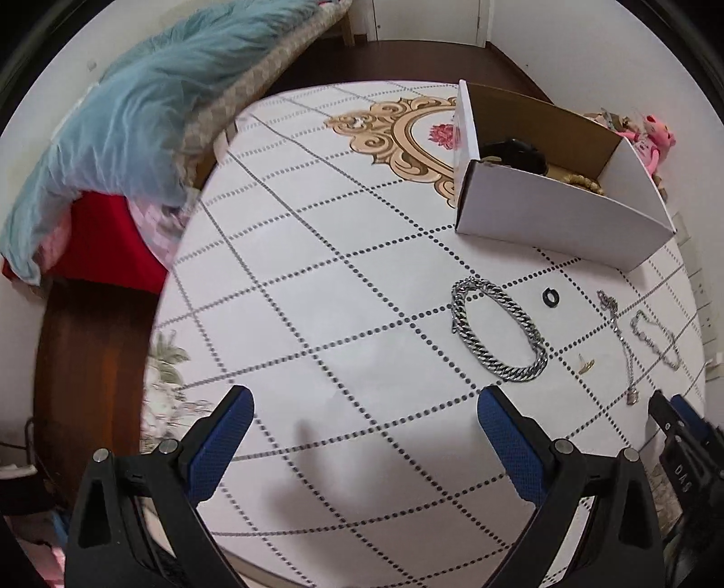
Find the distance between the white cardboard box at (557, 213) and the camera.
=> 0.141 m
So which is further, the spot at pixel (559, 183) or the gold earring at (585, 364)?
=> the gold earring at (585, 364)
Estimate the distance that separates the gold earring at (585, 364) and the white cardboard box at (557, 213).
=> 0.107 m
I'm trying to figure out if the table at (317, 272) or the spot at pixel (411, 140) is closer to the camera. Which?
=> the table at (317, 272)
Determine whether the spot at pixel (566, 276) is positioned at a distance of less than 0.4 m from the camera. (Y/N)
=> Y
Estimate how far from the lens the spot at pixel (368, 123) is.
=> 0.253 m
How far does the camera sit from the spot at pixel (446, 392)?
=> 0.156 m
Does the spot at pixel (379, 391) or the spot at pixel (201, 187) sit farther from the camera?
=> the spot at pixel (201, 187)
